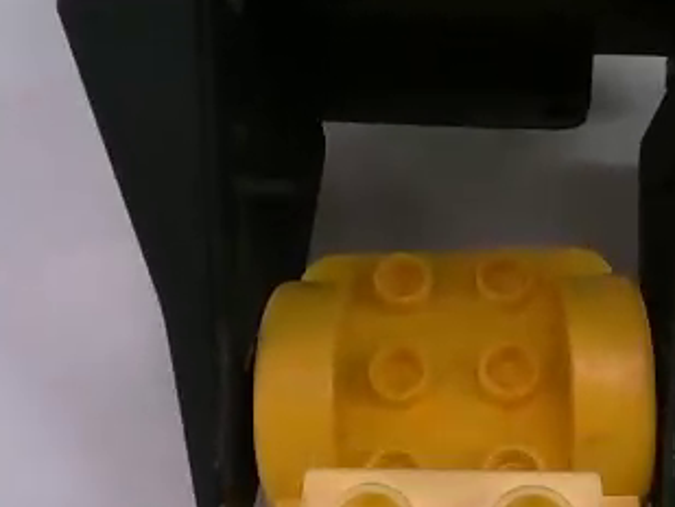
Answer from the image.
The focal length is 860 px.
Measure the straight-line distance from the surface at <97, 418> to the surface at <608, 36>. 10.7 cm
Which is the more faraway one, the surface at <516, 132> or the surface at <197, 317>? The surface at <516, 132>
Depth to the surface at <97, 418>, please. 15.6 cm
